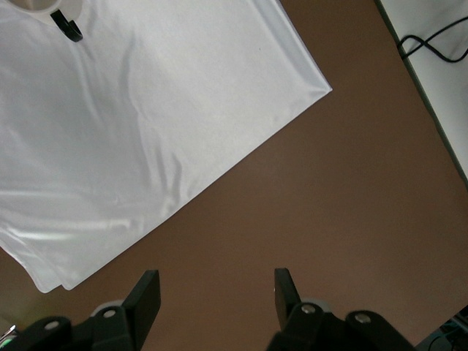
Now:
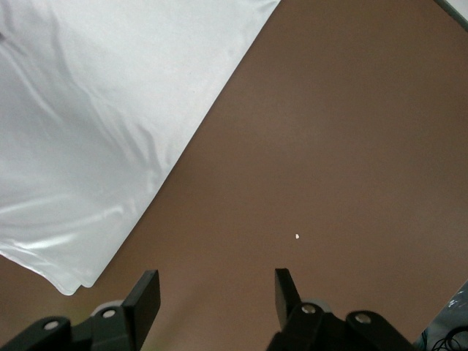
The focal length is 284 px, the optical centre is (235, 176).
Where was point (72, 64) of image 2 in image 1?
[133, 82]
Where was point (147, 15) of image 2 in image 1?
[216, 64]
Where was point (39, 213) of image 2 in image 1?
[45, 206]
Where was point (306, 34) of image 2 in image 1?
[339, 124]
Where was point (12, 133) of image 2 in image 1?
[49, 124]
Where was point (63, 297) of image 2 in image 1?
[39, 293]
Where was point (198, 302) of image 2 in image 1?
[168, 327]
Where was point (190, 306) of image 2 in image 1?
[159, 330]
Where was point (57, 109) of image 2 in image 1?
[103, 116]
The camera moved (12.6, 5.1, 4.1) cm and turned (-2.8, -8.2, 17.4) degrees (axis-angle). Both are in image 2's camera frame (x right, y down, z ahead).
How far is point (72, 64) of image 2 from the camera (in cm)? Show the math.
Same point in image 1: (133, 82)
Lens distortion: small
Without the rotation = (133, 82) rotated by (2.8, 8.2, -17.4) degrees = (151, 99)
Parallax in x = 151 - 72 = 79 px
Pixels from centre = 151 - 235 = -84 px
Depth = (focal length · move right - pixels from centre · move ahead) / parallax = (284 · 12.6 - (-84) · 4.1) / 79 = (3578.4 - (-344.4)) / 79 = 3922.8 / 79 = 49.7 cm
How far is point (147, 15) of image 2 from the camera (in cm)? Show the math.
Same point in image 1: (216, 64)
Lens distortion: small
Without the rotation = (216, 64) rotated by (2.8, 8.2, -17.4) degrees = (221, 54)
Parallax in x = 221 - 147 = 74 px
Pixels from centre = 221 - 235 = -14 px
Depth = (focal length · move right - pixels from centre · move ahead) / parallax = (284 · 12.6 - (-14) · 4.1) / 74 = (3578.4 - (-57.4)) / 74 = 3635.8 / 74 = 49.1 cm
